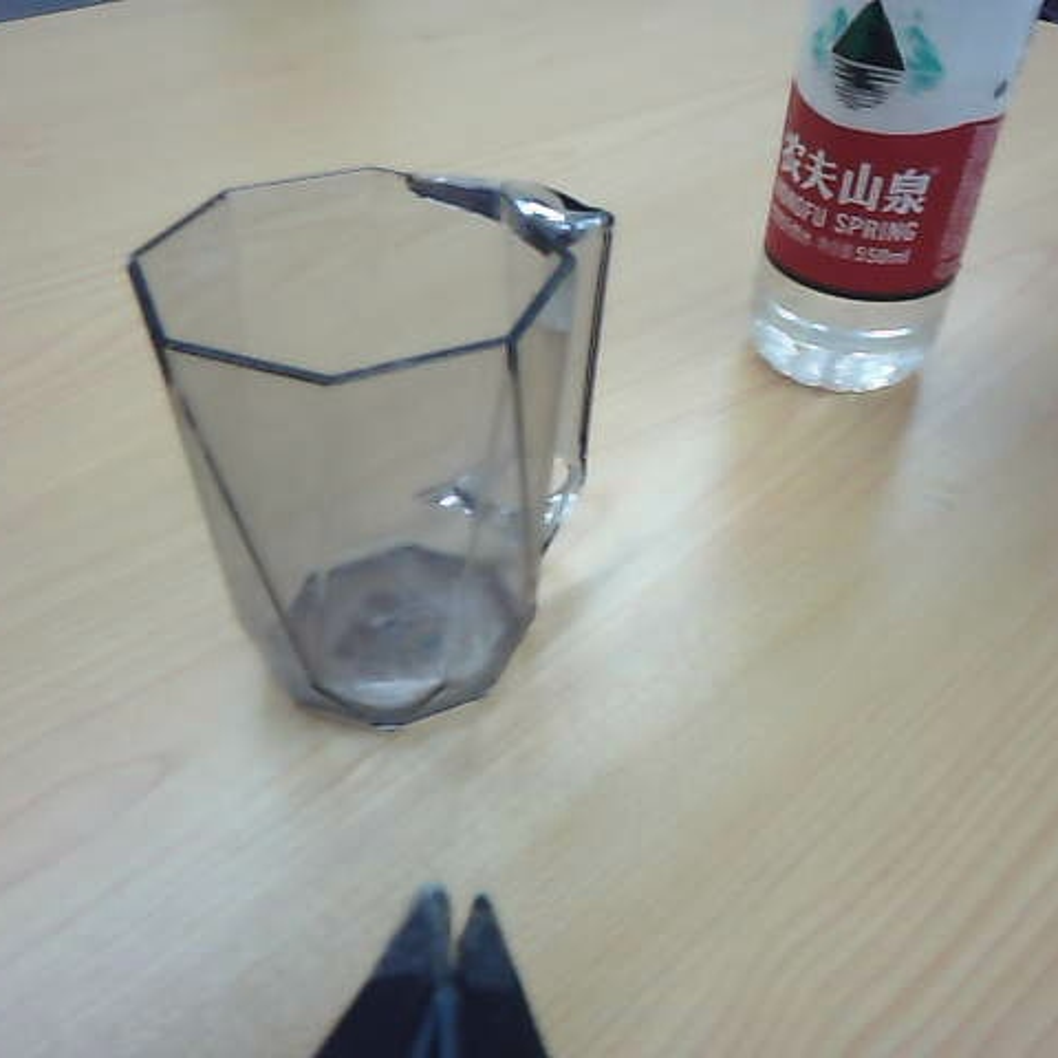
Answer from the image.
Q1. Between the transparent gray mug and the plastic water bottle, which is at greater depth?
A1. The plastic water bottle is the more distant one.

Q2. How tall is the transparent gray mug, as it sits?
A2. I'd say 0.103m.

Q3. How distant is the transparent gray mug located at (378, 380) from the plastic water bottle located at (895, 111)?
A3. About 0.196m apart.

